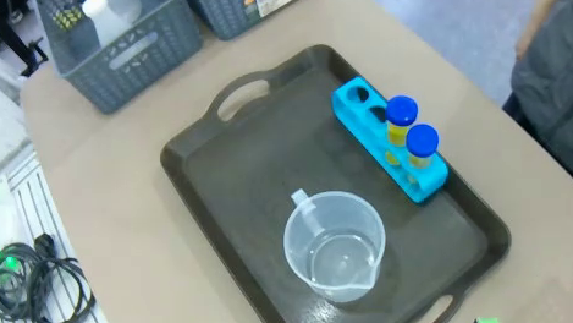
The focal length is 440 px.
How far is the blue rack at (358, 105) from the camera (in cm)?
54.3
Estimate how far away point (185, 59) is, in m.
0.654
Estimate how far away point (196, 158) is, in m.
0.586
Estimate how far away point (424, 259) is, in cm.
51.3
